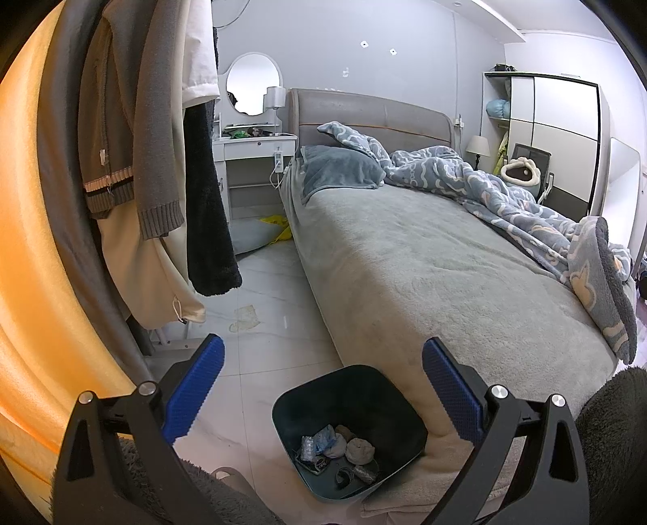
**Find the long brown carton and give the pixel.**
can't see any long brown carton

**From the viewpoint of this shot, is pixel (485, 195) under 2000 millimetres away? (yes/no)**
yes

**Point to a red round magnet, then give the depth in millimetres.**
no red round magnet in this image

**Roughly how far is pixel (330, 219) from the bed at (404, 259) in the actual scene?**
382 millimetres

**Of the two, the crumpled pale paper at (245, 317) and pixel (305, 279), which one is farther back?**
pixel (305, 279)

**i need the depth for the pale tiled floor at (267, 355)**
802 millimetres

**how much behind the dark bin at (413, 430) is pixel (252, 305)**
703 millimetres

